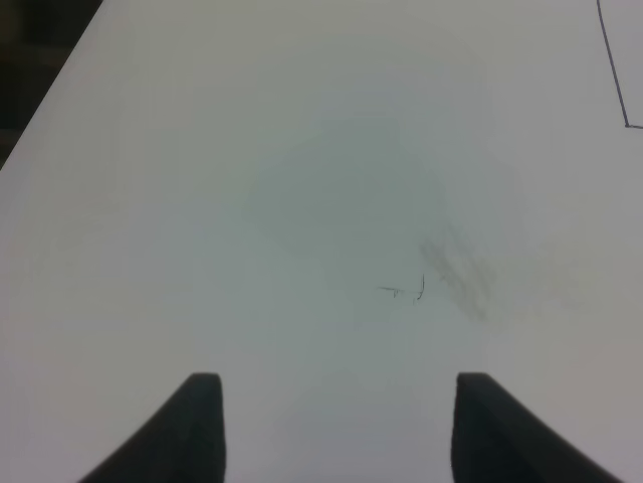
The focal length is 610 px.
What is the distance between the camera and the surface at 426,416?
About 0.350 m.
Give me the range from the camera to the surface at 96,367.
About 0.357 m.
does the surface at 128,125 sit closer to the lens than the surface at 514,297 does
Return a boolean.
False
Estimate the true distance between the surface at 221,70 and the surface at 128,125.
About 0.089 m.
